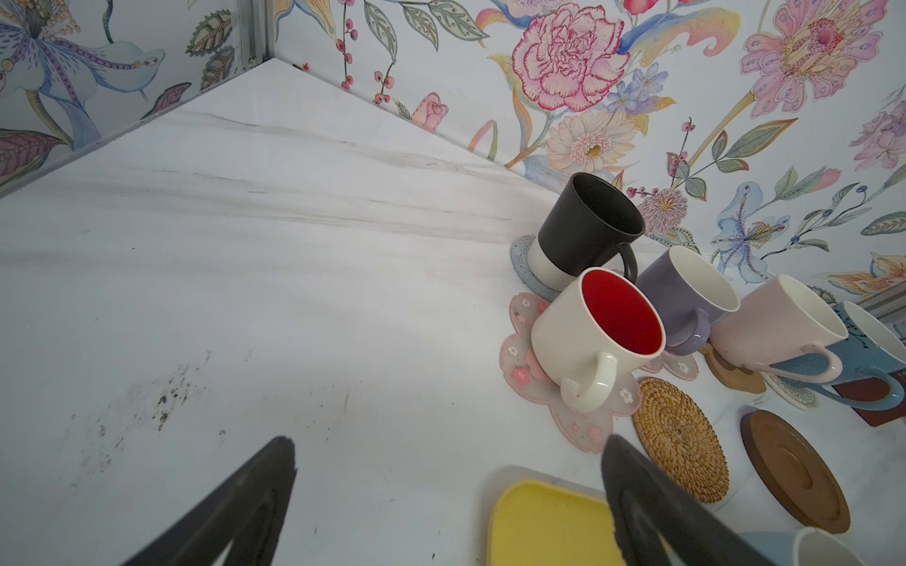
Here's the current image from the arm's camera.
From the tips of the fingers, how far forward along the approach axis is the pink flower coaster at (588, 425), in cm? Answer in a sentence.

Counting only the direction the gripper points, the pink flower coaster at (588, 425) is ahead of the jaw tips by 13.7 centimetres.

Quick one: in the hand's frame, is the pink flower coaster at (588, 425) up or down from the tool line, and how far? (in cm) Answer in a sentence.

The TCP, moving up or down in the gripper's frame to center on the pink flower coaster at (588, 425), needs to go 15.5 centimetres down.

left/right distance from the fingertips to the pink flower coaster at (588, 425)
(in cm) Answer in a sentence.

The side-to-side move that centers the gripper on the pink flower coaster at (588, 425) is 12.9 centimetres to the right.

